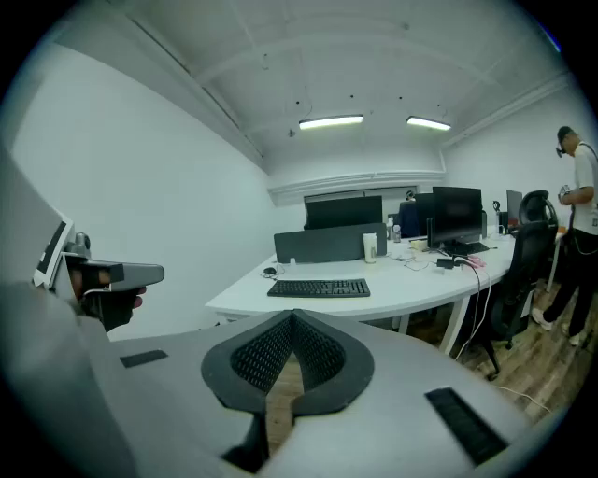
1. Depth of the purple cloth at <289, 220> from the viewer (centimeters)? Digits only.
Not in view
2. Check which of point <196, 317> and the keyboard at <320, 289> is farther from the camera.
point <196, 317>
